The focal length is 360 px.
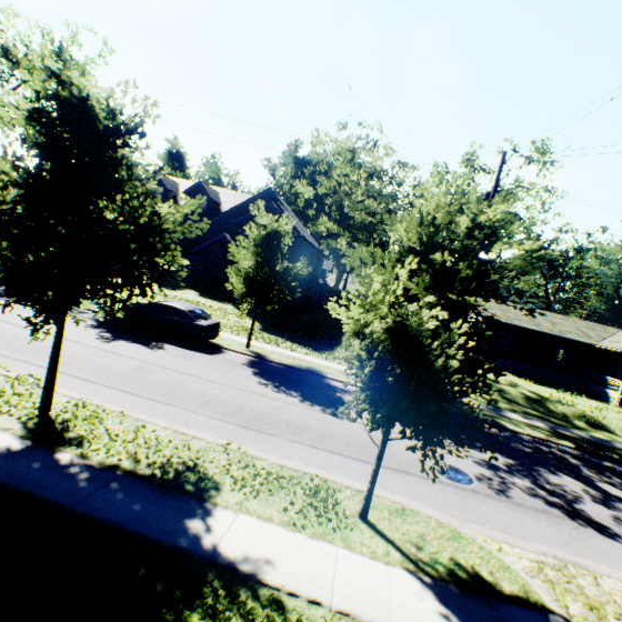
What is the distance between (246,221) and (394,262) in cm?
2562

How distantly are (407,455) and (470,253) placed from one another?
707 centimetres

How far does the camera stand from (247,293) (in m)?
17.9

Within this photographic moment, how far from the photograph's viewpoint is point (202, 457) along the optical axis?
7.52 meters

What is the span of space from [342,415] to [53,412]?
8.06 meters

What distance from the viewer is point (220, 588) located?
15.3ft

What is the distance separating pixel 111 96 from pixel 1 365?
290 inches

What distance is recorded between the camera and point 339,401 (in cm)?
1373

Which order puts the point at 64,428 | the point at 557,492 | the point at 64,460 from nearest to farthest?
the point at 64,460
the point at 64,428
the point at 557,492

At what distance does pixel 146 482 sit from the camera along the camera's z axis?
634 cm

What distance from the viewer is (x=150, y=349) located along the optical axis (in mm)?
14633

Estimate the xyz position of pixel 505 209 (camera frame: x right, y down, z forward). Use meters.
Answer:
(3.39, -1.76, 6.05)

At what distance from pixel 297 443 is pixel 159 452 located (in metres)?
3.46

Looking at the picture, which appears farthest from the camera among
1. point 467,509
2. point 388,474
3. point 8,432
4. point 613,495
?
point 613,495

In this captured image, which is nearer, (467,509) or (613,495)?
(467,509)

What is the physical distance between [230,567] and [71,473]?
3242mm

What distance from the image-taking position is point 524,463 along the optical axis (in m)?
11.8

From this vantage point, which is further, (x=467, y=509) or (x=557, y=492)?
(x=557, y=492)

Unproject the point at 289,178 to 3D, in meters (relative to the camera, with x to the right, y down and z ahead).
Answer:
(-4.34, -27.56, 74.33)

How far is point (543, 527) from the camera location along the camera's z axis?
800 cm

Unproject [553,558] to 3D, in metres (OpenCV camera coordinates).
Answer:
(4.89, 4.97, 6.90)

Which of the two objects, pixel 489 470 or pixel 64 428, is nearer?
pixel 64 428

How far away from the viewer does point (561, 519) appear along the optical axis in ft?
28.0
